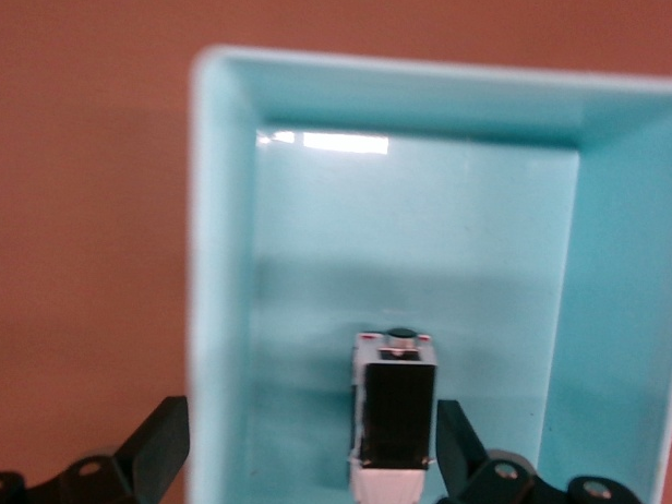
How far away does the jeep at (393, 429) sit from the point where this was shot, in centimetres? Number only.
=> 26
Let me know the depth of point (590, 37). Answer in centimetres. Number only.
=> 28
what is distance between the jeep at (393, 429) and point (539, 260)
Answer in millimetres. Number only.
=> 157
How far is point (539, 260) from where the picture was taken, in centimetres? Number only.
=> 30
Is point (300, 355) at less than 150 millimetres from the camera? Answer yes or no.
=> no
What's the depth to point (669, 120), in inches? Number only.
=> 8
